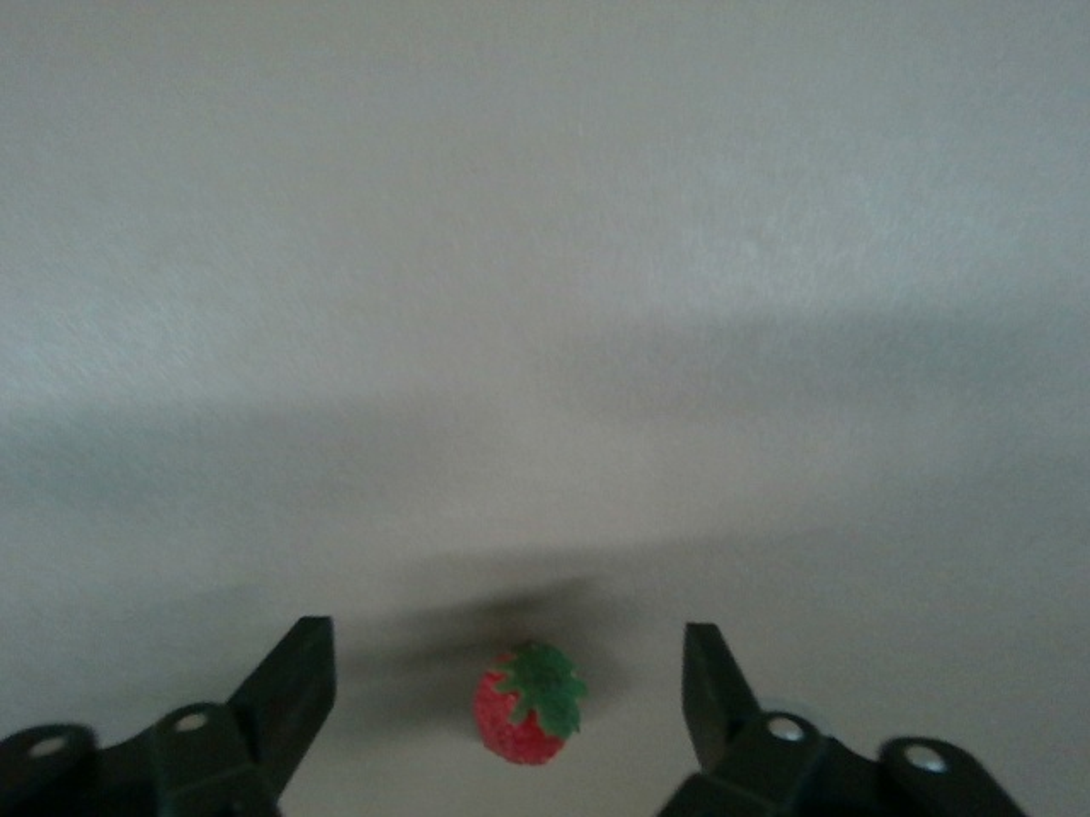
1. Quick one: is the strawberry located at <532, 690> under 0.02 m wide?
no
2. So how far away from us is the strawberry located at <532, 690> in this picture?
18.6 cm
